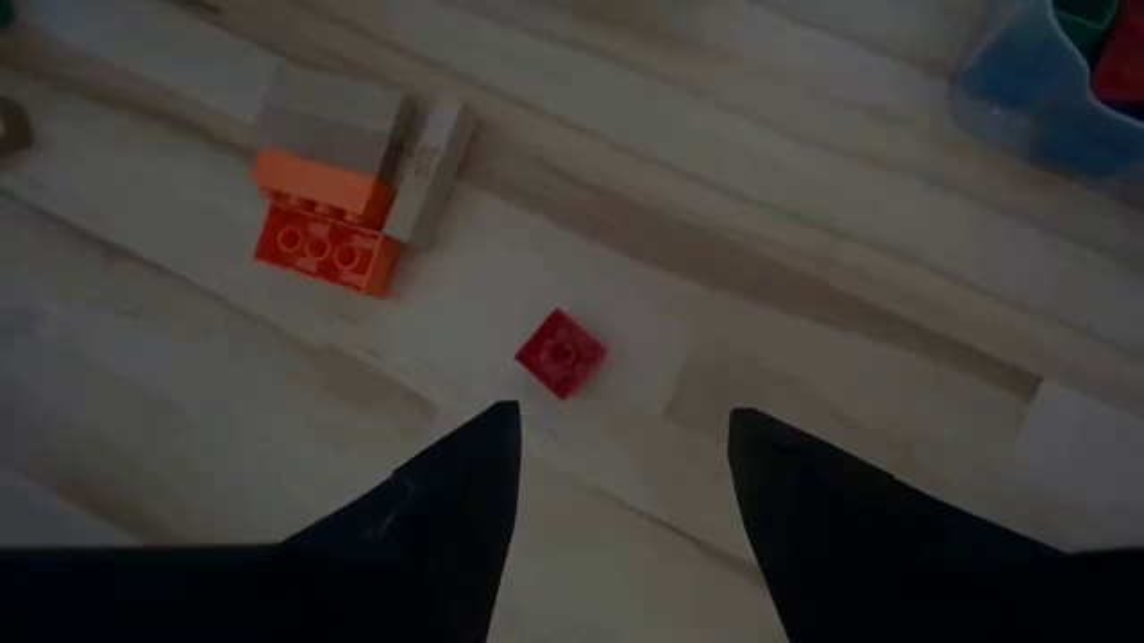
The red block at (x=562, y=354) lies, in relation to the orange brick at (x=308, y=186), on the right side of it in the image.
The orange brick at (x=308, y=186) is the target; the vertical direction the red block at (x=562, y=354) needs to travel in the image is up.
